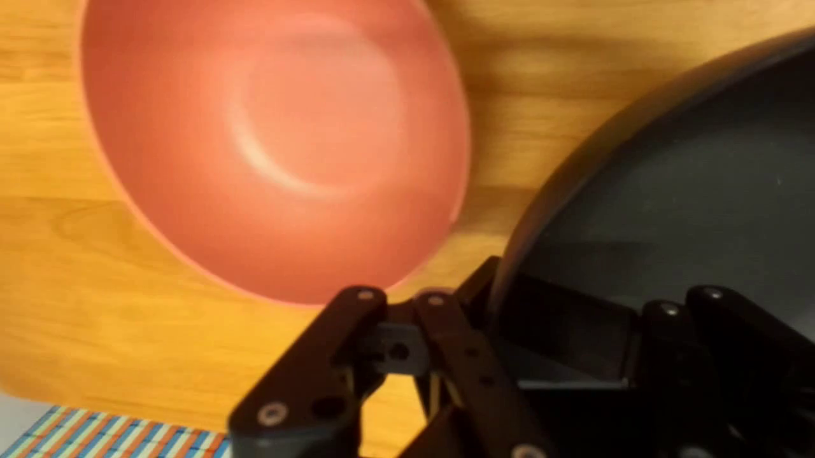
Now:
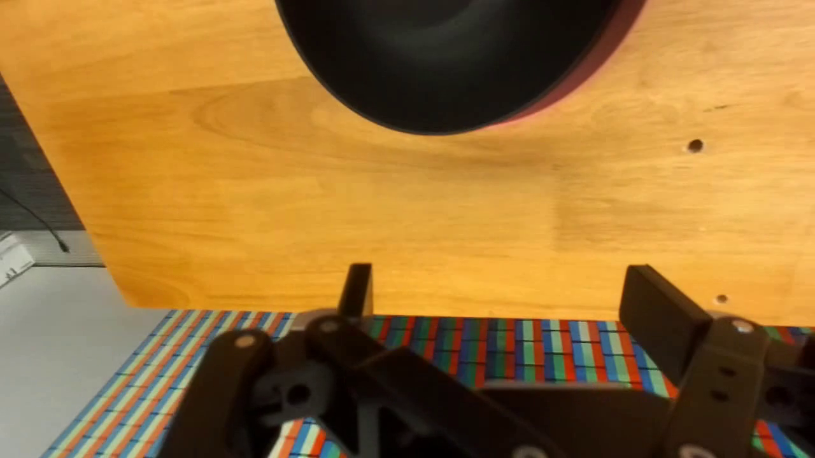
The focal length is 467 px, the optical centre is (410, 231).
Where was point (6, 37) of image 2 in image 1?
out of view
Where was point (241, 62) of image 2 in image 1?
[96, 179]
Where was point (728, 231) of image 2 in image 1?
hidden
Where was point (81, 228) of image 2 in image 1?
hidden
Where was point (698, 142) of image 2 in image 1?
hidden
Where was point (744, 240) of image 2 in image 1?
hidden
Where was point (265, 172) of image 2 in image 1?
[130, 287]
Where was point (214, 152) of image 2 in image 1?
[76, 261]
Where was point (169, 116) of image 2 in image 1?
[28, 220]
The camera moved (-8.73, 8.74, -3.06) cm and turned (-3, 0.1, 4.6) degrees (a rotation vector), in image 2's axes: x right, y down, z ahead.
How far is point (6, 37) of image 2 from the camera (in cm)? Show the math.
Same point in image 1: out of view, so can't triangulate
Depth by eye ~ 35.6 cm
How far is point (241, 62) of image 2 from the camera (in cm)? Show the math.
Same point in image 1: (96, 179)
Lens distortion: small
Corrected for the turn = (96, 179) rotated by (3, -0.1, -4.6) degrees = (89, 180)
Shift in x = 89 - 241 = -152 px
Pixels from centre = 89 - 410 = -321 px
Depth = (focal length * move right - pixels from centre * move ahead) / shift = (467 * (-8.73) - (-321) * (-3.06)) / (-152) = (-4076.91 - 982.26) / (-152) = -5059.17 / (-152) = 33.3 cm
